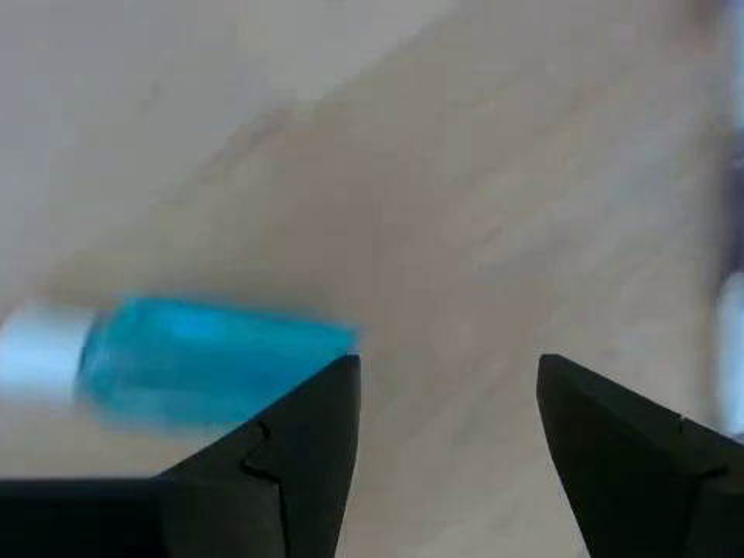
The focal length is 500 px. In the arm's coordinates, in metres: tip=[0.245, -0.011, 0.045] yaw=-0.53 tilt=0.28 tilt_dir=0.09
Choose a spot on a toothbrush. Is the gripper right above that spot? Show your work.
Toothbrush: at (741, 233)
Spot straight below the gripper: (395, 314)
Gap right in the image ≈ 0.126 m
Gap up in the image ≈ 0.023 m
Image right, in the arm's axes = (cos(yaw), sin(yaw)) = (cos(-0.53), sin(-0.53)) = (0.863, -0.506)
Image up, in the arm's axes = (-sin(yaw), cos(yaw)) = (0.506, 0.863)
Move = gap right * image right + gap up * image up = 0.126 * (0.863, -0.506) + 0.023 * (0.506, 0.863) = (0.120, -0.044) m
New position = tip + move = (0.245, -0.011) + (0.120, -0.044) = (0.365, -0.055) m
Distance to move = sqrt(0.120^2 + (-0.044)^2) = 0.128 m
Lined up (within 0.02 m)? 0.128 >= 0.02, so no
